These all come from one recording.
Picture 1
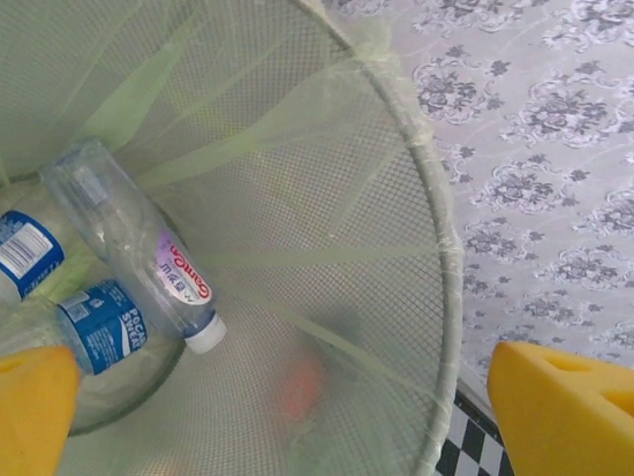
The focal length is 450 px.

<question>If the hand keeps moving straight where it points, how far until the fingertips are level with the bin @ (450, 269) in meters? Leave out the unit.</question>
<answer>0.118</answer>
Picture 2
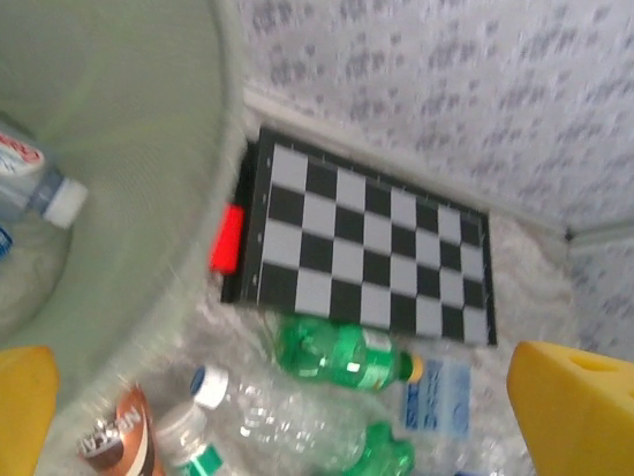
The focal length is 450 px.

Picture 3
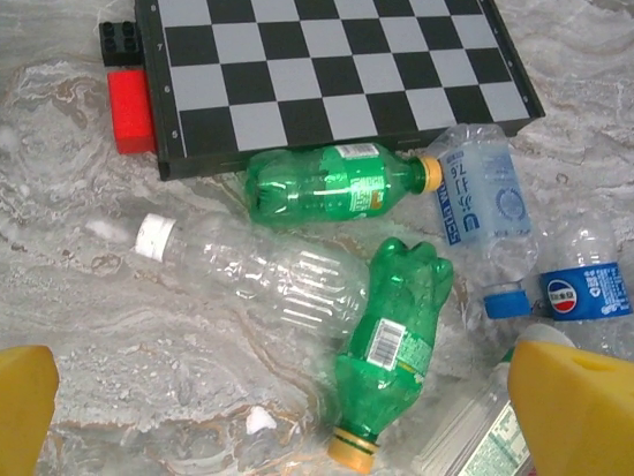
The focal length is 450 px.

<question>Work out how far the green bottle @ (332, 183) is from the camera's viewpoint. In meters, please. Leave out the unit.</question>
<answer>0.335</answer>
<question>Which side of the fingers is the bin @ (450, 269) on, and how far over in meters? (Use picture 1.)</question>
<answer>right by 0.085</answer>
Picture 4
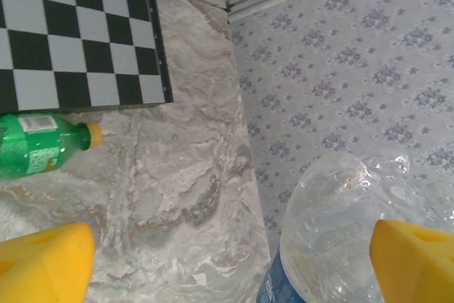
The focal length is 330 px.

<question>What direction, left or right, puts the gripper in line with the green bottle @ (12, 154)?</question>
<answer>left</answer>
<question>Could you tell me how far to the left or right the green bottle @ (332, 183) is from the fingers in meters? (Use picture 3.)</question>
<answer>right by 0.039</answer>
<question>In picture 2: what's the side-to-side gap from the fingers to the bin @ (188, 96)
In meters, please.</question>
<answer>left by 0.036</answer>
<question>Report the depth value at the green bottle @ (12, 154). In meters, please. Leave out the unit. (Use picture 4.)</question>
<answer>0.286</answer>
